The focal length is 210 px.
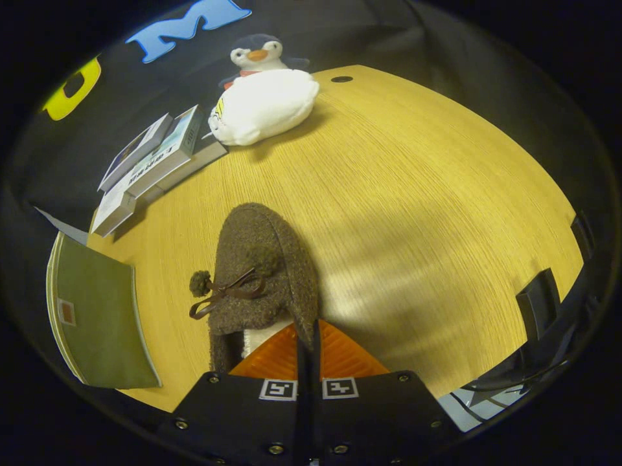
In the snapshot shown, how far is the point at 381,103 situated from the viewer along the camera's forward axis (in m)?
0.289

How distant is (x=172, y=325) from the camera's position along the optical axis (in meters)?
0.226

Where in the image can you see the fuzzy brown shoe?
(262, 272)

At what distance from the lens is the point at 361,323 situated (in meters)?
0.174

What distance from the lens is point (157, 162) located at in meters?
0.283

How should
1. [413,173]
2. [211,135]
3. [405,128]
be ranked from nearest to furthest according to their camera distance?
[413,173]
[405,128]
[211,135]

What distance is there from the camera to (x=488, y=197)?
18.4cm

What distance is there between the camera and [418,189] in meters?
0.212

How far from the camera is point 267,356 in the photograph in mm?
93

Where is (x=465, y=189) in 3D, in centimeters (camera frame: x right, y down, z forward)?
(18.0, -6.0, 19.6)

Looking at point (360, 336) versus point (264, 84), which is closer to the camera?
point (360, 336)

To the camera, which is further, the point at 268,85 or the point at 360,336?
the point at 268,85

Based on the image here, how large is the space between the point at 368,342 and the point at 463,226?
0.165 meters

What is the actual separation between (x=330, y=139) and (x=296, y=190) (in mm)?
108

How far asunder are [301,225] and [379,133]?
18.8 cm

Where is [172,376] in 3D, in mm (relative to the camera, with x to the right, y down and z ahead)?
(-209, 244, 192)

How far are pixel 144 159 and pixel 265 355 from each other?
1.554 ft

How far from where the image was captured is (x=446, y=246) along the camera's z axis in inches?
7.12
